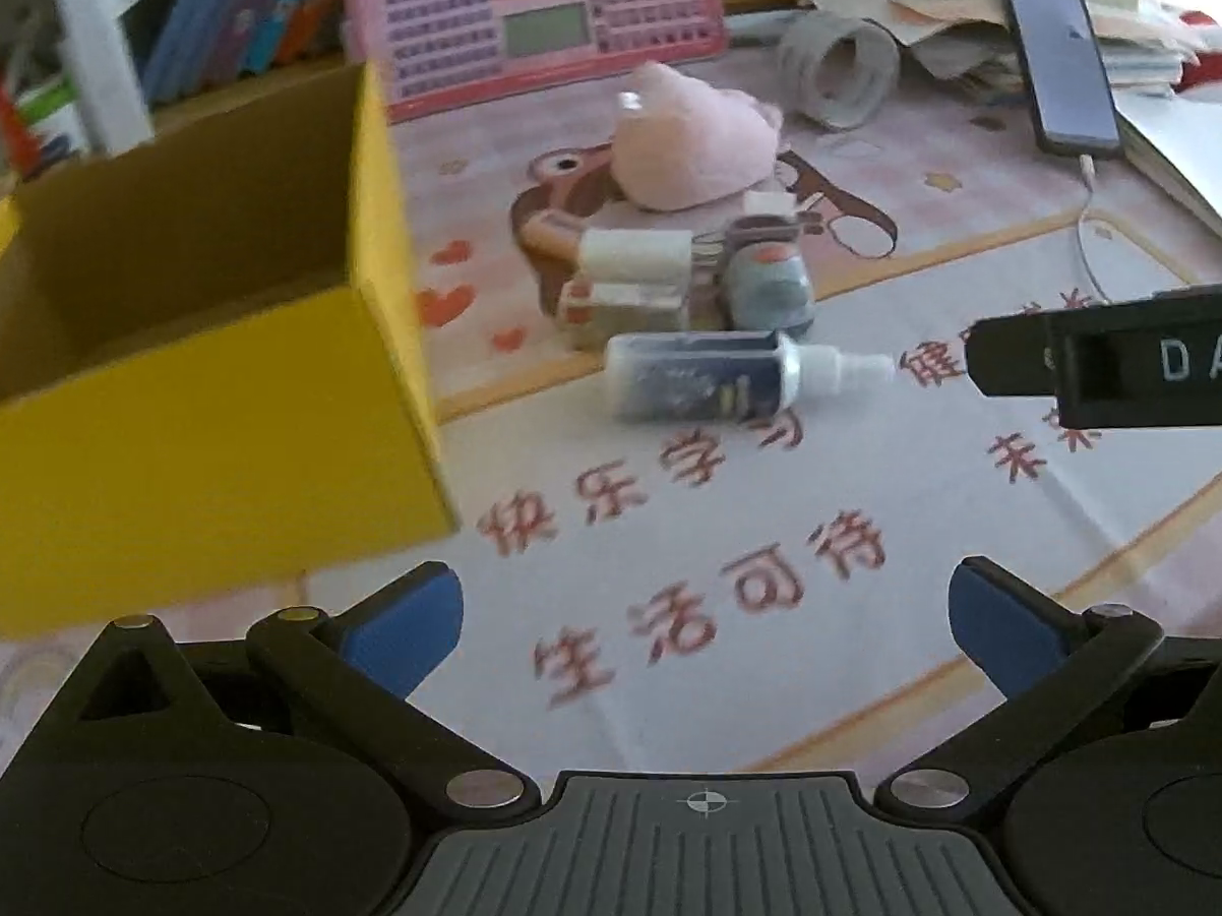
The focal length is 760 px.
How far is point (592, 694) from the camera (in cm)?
23.2
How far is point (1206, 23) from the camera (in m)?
0.830
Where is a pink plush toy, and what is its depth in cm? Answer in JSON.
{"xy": [687, 142], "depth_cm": 39.4}
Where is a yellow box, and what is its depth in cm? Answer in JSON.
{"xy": [162, 385], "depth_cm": 18.2}
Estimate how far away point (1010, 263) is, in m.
0.407
